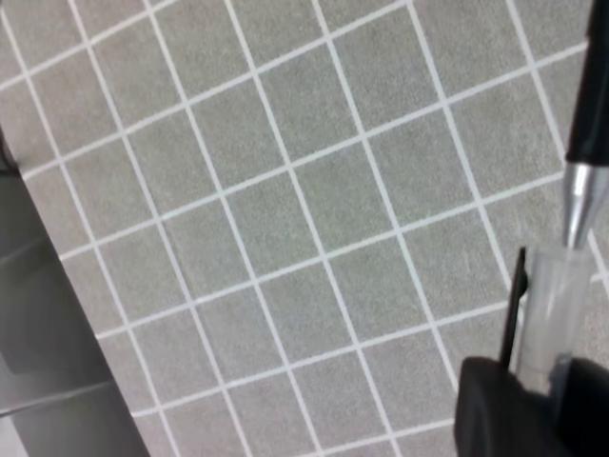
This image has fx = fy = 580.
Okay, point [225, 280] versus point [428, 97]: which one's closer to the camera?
Point [428, 97].
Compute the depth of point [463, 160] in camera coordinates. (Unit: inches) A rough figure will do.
10 inches.
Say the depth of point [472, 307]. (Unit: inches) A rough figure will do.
11 inches.
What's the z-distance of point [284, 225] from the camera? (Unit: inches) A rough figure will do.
11 inches.
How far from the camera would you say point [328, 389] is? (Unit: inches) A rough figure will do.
12 inches.
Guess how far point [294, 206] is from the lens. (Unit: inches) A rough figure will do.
11 inches.
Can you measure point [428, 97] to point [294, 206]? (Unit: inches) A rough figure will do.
3 inches.
